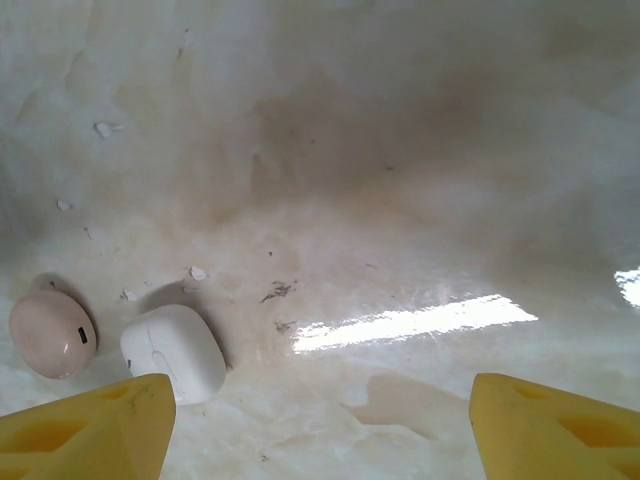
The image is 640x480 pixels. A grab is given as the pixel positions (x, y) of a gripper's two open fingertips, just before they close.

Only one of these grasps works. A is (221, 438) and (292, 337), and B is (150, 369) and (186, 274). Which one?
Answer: B

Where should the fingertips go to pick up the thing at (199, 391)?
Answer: [[172, 380], [198, 284]]

